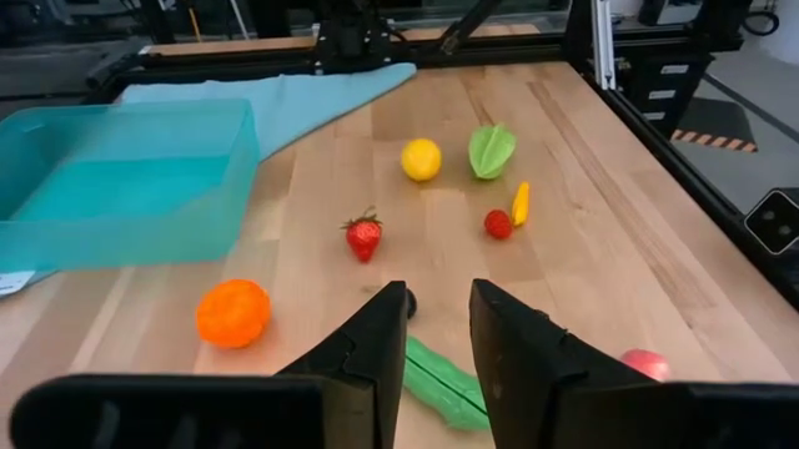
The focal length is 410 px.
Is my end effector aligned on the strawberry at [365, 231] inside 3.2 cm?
No
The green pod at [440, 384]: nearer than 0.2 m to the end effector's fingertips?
Yes
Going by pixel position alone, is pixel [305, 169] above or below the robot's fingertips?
Above
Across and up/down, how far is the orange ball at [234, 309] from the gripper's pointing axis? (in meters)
Left: 0.129 m, down: 0.095 m
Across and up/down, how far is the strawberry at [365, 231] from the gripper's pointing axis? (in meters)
Left: 0.044 m, down: 0.066 m
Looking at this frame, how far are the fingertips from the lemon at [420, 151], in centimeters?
32.3 cm
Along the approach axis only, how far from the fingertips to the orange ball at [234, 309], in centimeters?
14.9 cm
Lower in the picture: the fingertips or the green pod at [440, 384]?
The green pod at [440, 384]
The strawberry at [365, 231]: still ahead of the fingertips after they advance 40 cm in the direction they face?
No
